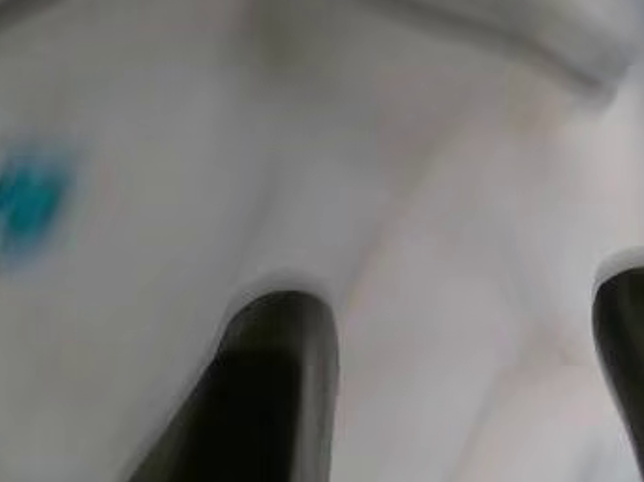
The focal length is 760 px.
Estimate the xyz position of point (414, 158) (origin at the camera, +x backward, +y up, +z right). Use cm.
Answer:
(-69.3, 7.5, 8.5)

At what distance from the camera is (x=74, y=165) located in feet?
2.419

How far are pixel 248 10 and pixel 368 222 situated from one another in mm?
289

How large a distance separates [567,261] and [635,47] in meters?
0.234

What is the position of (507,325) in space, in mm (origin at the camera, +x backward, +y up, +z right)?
(-641, -73, 161)

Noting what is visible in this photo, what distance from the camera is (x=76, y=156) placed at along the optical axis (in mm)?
743

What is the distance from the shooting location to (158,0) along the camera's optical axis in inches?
32.68

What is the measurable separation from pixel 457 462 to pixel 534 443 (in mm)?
67

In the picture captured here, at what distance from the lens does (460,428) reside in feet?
2.043

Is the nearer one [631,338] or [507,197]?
[631,338]

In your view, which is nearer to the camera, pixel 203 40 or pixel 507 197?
pixel 507 197

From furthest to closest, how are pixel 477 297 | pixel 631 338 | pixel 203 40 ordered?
pixel 203 40 > pixel 477 297 > pixel 631 338

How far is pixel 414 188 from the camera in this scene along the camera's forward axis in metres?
0.684

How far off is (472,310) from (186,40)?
414 millimetres

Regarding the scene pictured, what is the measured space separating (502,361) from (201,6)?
19.23 inches

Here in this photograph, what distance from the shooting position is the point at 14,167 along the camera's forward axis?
0.739 m

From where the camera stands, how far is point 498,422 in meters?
0.621

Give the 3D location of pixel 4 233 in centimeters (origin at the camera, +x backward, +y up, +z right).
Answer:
(-70.4, 0.6, -28.5)

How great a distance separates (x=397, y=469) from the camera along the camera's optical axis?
0.618 m

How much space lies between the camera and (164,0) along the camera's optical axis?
2.722ft

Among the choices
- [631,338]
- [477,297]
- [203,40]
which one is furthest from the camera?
[203,40]

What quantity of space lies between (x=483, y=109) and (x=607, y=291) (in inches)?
24.62

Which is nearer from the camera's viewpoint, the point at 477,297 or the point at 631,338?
the point at 631,338
